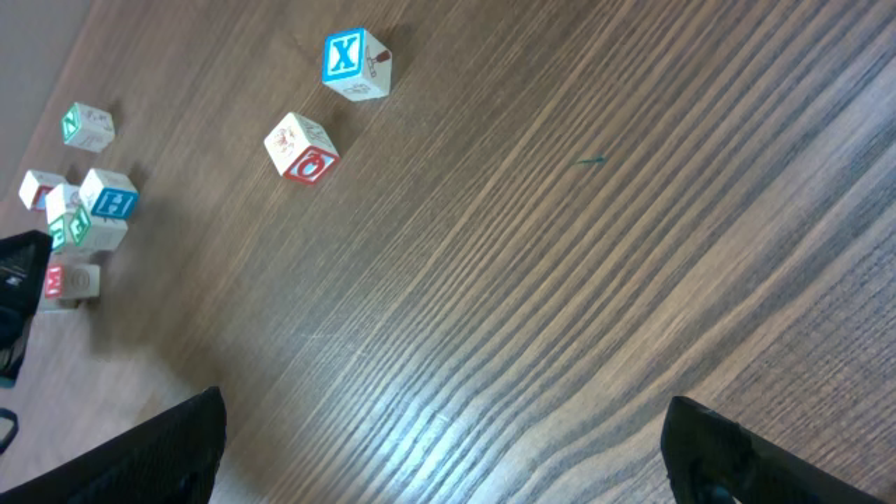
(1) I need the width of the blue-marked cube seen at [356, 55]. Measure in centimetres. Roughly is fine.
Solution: about 4cm
